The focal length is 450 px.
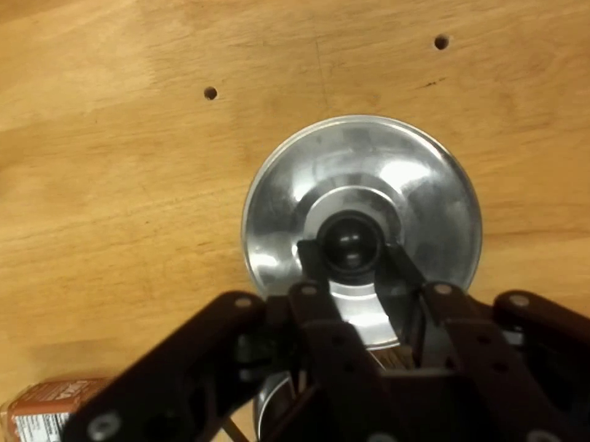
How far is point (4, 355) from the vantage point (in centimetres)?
37.6

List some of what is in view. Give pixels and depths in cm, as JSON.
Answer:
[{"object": "lid", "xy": [353, 154], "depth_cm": 17.5}]

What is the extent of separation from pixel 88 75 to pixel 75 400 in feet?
0.800

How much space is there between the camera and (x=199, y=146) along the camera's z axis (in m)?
0.329

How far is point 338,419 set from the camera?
0.241 feet

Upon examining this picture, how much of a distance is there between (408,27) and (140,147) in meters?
0.206

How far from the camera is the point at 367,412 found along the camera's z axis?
0.074 m

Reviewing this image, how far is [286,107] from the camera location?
317 millimetres

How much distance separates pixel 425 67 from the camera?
303mm

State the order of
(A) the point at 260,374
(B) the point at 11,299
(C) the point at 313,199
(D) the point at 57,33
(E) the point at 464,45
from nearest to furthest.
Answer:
(A) the point at 260,374 → (C) the point at 313,199 → (E) the point at 464,45 → (D) the point at 57,33 → (B) the point at 11,299

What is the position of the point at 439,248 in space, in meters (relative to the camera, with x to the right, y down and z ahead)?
(0.055, 0.011, 0.175)

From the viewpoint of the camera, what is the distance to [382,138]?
0.173m

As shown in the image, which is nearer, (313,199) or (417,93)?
(313,199)

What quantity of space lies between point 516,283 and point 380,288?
188mm

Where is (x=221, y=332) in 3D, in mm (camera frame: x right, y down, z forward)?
(-17, 26, 105)

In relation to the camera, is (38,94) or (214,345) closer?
(214,345)

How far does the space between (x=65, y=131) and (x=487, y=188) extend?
311 mm

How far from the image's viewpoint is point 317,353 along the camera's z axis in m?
0.092
